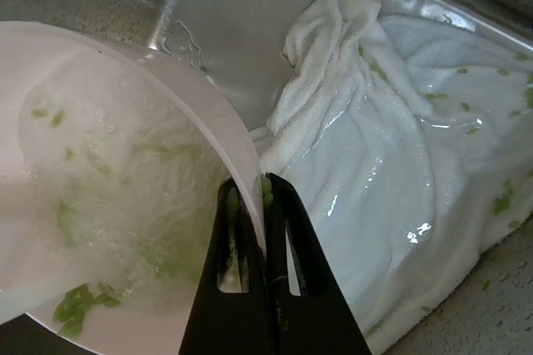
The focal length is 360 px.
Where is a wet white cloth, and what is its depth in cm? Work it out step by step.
Position in the image: (394, 166)
Edge pixels: (291, 27), (499, 239)
Size in the image = √((499 − 291)² + (239 − 27)²) = 297 px
Actual size ≈ 25.1 cm
Depth = focal length × actual size ÷ size in the image = 360 × 25.1 ÷ 297 = 30.4 cm
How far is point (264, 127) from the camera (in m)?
0.356
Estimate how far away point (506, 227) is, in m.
0.286
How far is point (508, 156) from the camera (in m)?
0.278
